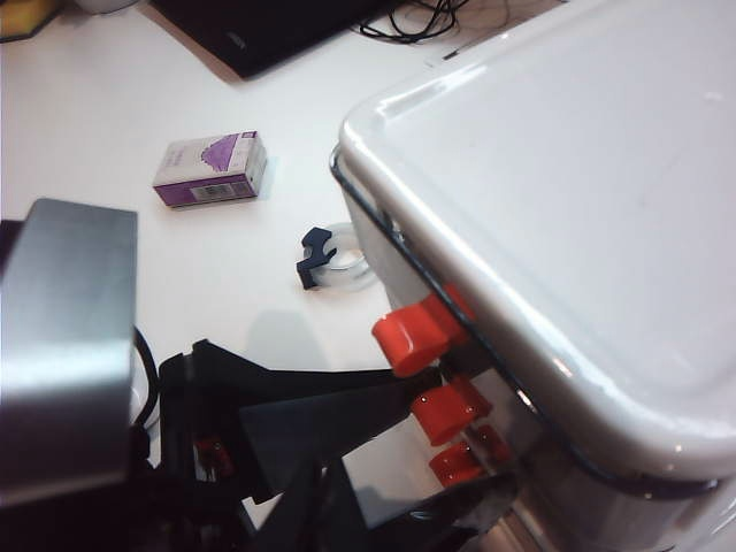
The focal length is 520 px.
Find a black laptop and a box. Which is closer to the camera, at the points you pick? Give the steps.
Black laptop: pixel (251, 35), depth ≈ 54.0 cm
Box: pixel (215, 167), depth ≈ 39.0 cm
Comparison: 39.0 < 54.0
Closer: box
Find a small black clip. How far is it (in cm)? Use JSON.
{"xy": [317, 236], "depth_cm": 33.6}
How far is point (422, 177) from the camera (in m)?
0.14
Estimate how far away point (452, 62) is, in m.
0.17
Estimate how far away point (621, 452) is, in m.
0.09
